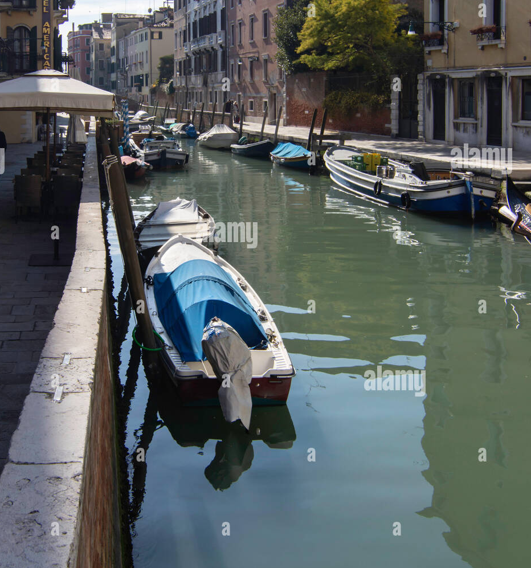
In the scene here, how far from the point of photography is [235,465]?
597 centimetres

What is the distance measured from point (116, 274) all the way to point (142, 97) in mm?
67627

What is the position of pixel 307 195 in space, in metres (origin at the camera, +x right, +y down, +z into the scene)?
(1.11, -2.32, 21.78)

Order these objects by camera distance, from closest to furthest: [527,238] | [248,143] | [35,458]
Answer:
[35,458], [527,238], [248,143]

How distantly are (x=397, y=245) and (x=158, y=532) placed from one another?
33.5ft

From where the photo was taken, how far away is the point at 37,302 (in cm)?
696

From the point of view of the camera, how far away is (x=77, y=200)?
11.7 m

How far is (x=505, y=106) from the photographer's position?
70.8 ft

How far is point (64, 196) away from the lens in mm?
11615

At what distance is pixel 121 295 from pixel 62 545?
8.48 m

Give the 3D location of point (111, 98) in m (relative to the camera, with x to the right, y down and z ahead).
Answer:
(-2.01, -2.42, 10.71)

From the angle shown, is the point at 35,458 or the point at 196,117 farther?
the point at 196,117

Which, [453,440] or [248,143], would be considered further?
[248,143]

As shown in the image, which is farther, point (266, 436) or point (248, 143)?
point (248, 143)

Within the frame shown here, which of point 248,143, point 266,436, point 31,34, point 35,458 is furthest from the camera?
point 248,143

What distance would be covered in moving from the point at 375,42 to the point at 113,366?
74.2ft

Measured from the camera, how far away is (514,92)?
834 inches

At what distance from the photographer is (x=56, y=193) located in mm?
11538

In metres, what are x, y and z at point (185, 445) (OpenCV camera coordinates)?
(-0.61, 1.22, 6.29)

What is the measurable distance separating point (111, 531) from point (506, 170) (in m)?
13.8

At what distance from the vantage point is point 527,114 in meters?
21.1

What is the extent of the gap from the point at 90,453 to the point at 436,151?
21121 millimetres

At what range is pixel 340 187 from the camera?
22.3m
